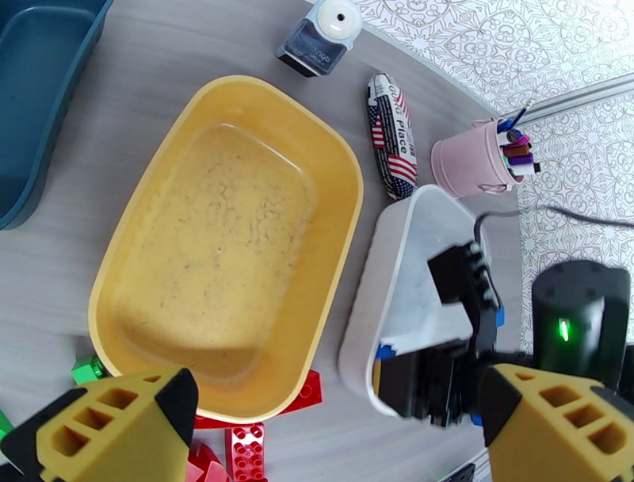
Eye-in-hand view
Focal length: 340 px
How big is the sideways gap from the hand to the flag-printed pouch, and which way in inches? Reply in plain English.
Answer:
2.9 in right, roughly.
How far are the tips of the gripper jaws from the white tray at (425, 223) in inches? Reply in plain English.
Answer:
About 13.4 in.
How far would my fingertips travel in a straight line to get to the yellow tray at (216, 281) in inches? Reply in plain English.
Answer:
It measures 7.9 in.
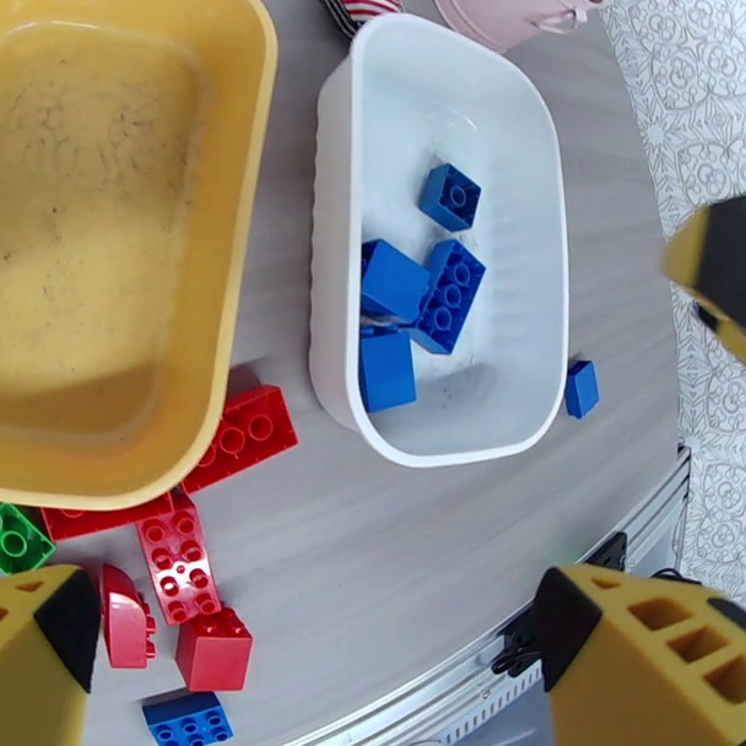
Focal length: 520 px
How big is the sideways gap from the hand to the yellow tray at (54, 223), and which way in inches? Reply in plain English.
Answer:
4.7 in left, roughly.
How far are the tips of the gripper jaws from the blue brick at (449, 198) in inches? Reply in plain English.
Answer:
About 10.8 in.
How far would my fingertips travel in a straight line to get to the white tray at (419, 99) in inches? Reply in plain English.
Answer:
It measures 12.7 in.
